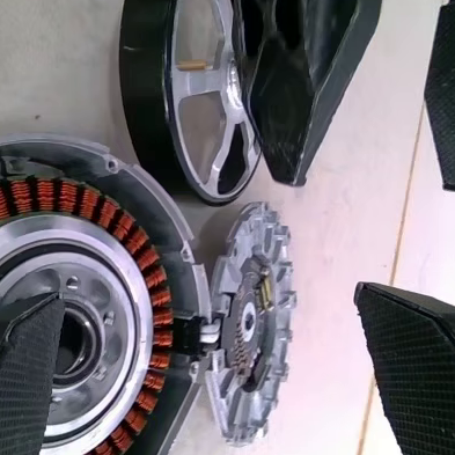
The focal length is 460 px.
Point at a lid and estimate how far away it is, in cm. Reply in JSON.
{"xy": [255, 300], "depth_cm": 19.9}
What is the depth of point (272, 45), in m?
0.09
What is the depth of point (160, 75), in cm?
13.0
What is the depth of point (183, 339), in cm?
15.1
